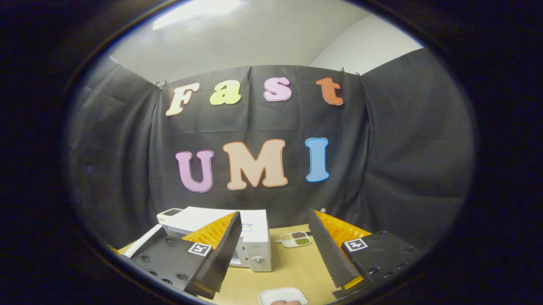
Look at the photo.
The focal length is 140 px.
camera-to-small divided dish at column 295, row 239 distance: 0.650 metres
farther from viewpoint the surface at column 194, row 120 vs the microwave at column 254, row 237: the surface at column 194, row 120
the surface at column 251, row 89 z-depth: 0.849 metres
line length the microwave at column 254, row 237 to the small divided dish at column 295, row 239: 0.415 metres
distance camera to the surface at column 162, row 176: 0.766 metres
